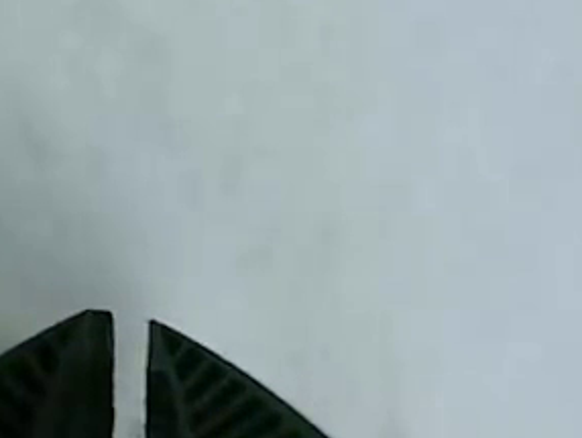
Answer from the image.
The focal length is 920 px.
**Taking depth into account, what's the distance between pixel [450, 106] and pixel [568, 406], in centimeters?**
4.9 centimeters

**Give me the depth of pixel [1, 265]. Answer in centimeters.**
13.3 centimeters

**What is the distance between the camera and pixel [450, 106], in centimeters?**
14.8 centimeters

**Estimate how far pixel [395, 149] lies from pixel [1, 265] in the physical scene. Answer in centimeters.**
6.3 centimeters

**How far is pixel [271, 41] from pixel [338, 292], in centimeters?**
4.0 centimeters

**From where this photo was taken, how far away is pixel [338, 292], in centimeters?**
14.2 centimeters

**From this vantage point, how far off is pixel [568, 406], in centimeters?**
14.7 centimeters

**How much distance separates the camera from pixel [395, 149], in centimeters?**
14.6 centimeters

